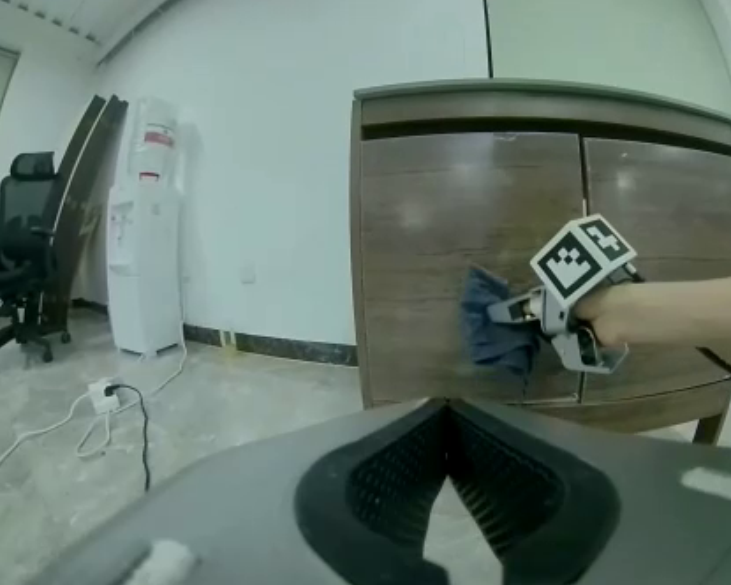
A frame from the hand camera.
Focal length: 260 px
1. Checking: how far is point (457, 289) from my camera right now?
38.6 centimeters
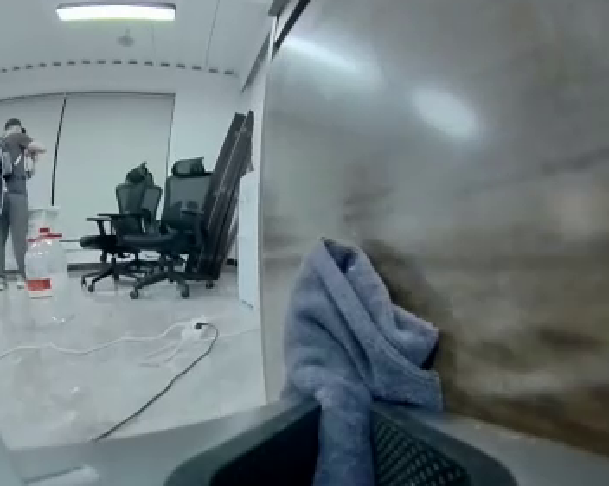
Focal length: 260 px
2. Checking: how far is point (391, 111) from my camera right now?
9.8 centimeters
